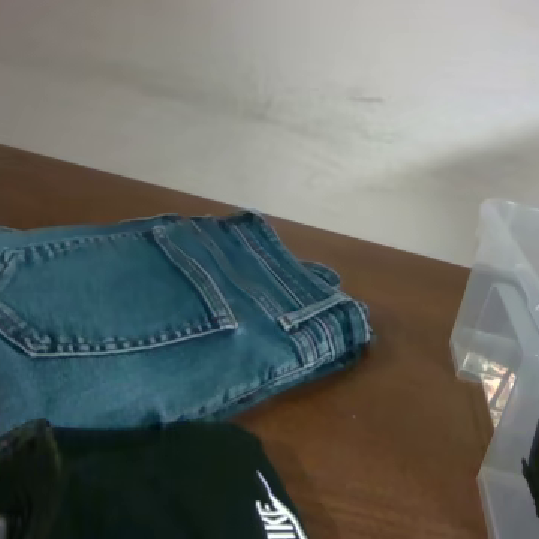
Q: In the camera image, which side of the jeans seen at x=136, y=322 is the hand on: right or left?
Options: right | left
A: right
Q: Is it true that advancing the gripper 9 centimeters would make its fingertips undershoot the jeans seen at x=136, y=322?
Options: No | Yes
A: Yes
